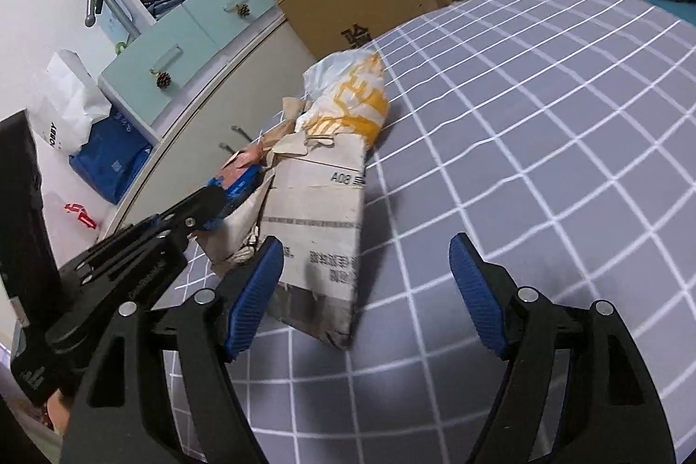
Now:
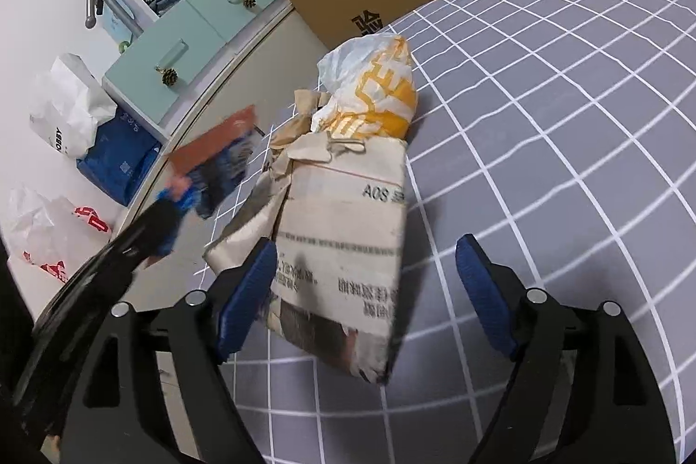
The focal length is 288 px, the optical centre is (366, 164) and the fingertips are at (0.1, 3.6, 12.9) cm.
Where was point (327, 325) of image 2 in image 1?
[300, 293]
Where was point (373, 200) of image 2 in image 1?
[338, 184]
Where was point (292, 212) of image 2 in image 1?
[275, 198]
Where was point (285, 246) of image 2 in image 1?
[269, 227]
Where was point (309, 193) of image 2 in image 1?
[289, 181]
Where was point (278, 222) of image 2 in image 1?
[263, 208]
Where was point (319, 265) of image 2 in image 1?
[295, 241]
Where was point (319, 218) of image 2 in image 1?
[296, 201]
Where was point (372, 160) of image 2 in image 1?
[339, 152]
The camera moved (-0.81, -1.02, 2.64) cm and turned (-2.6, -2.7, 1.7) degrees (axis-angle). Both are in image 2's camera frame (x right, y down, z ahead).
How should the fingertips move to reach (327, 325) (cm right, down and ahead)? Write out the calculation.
Match in image 1: (300, 293)
Lens distortion: too large to triangulate
Depth by eye: about 11.1 cm
Right of the camera: about -1.7 cm
Down from the camera: about 7.0 cm
From the fingertips = (right, down, depth) - fingertips = (-1.7, 7.0, 11.1) - (0.1, 3.6, 12.9) = (-1.8, 3.4, -1.8) cm
Would closing now pinch that exact spot? no
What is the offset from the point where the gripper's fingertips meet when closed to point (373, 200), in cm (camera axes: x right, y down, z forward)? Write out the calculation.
Match in image 1: (338, 184)
Lens distortion: small
Without the rotation = (338, 184) rotated by (2.6, 2.7, -1.7) degrees = (352, 171)
Disparity in y = 171 - 200 = -29 px
Pixels from centre = 171 - 164 = 7 px
Depth = (focal length * move down - pixels from centre * move ahead) / disparity = (288 * (-1.02) - 7 * 2.64) / (-29) = (-293.76 - 18.48) / (-29) = -312.24 / (-29) = 10.8 cm
Right of the camera = (x - centre x) * depth / focal length = (373 - 366) * 10.8 / 288 = 0.3 cm
Down from the camera = (y - centre y) * depth / focal length = (200 - 164) * 10.8 / 288 = 1.4 cm
From the fingertips = (right, down, depth) - fingertips = (0.3, 1.4, 10.8) - (0.1, 3.6, 12.9) = (0.2, -2.2, -2.1) cm
Would closing now pinch that exact spot? no
